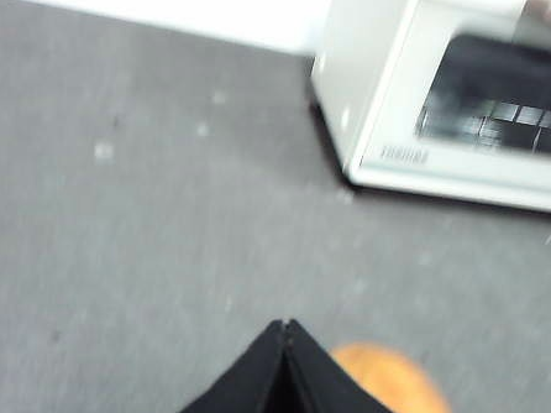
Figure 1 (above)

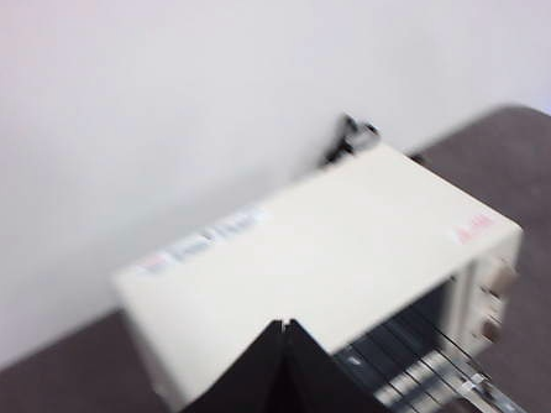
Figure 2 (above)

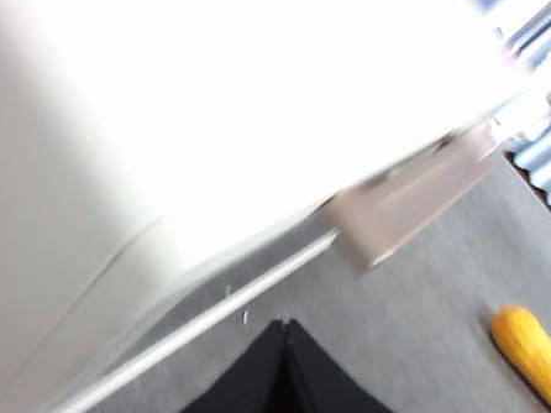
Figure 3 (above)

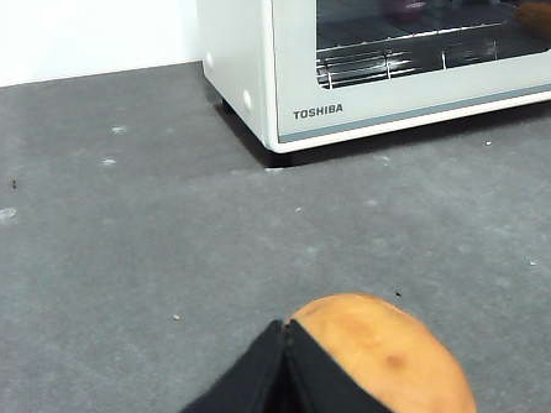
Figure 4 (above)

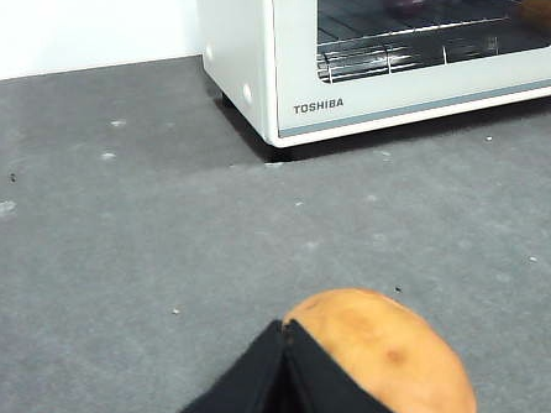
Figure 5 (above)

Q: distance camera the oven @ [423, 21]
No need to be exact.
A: Approximately 0.44 m.
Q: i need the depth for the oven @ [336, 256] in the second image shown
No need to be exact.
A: Approximately 0.54 m.
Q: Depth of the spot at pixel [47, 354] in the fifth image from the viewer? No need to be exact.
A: Approximately 0.29 m.
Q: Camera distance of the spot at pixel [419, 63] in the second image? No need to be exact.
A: Approximately 0.92 m.
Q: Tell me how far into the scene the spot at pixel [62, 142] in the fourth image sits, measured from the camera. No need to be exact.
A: Approximately 0.53 m.
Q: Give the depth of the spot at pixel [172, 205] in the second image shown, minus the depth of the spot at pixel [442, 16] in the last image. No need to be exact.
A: 0.34 m.
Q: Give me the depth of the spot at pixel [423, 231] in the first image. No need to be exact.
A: Approximately 0.47 m.
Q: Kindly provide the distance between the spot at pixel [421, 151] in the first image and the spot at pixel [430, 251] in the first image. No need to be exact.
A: Approximately 0.08 m.
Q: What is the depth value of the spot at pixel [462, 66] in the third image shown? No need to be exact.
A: Approximately 0.29 m.
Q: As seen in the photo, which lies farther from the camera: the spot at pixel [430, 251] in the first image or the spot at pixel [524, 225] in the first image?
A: The spot at pixel [524, 225] in the first image.
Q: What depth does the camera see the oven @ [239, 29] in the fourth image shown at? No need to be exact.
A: Approximately 0.44 m.
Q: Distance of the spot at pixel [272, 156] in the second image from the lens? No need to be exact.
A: Approximately 0.84 m.
